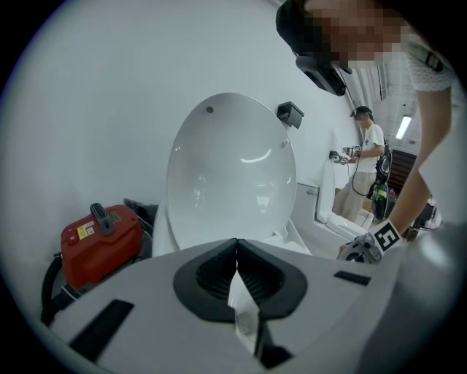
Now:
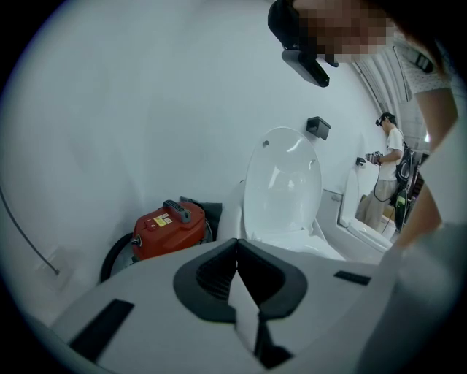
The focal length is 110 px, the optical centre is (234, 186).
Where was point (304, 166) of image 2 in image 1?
[272, 149]
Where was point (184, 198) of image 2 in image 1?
[128, 200]
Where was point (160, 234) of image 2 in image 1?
[78, 249]
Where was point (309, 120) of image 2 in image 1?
[279, 106]
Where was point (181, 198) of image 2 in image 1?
[125, 200]
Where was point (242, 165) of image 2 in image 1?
hidden
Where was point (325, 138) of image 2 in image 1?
[297, 126]
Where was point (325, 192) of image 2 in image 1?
[300, 186]
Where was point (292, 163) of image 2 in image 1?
[253, 143]
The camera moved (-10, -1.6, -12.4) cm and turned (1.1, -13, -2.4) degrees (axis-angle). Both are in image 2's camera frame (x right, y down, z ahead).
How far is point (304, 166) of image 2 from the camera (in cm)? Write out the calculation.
Same point in image 1: (272, 149)
Lens distortion: too large to triangulate
Depth by eye ≈ 40.5 cm
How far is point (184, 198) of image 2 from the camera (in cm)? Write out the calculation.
Same point in image 1: (128, 200)
Lens distortion: too large to triangulate
Depth by eye ≈ 63.5 cm
